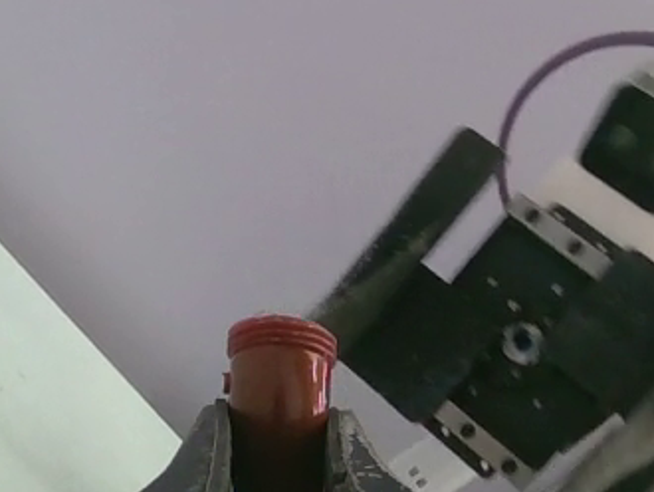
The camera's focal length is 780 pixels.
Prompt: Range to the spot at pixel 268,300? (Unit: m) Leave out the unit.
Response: 0.874

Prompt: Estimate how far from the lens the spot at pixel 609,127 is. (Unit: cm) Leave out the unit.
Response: 30.4

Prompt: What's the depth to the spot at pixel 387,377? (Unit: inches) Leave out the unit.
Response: 12.0

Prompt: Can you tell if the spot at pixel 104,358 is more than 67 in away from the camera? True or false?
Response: false

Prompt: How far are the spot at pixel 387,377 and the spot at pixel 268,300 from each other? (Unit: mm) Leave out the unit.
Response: 578

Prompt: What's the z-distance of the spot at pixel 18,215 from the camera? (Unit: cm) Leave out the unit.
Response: 85.9

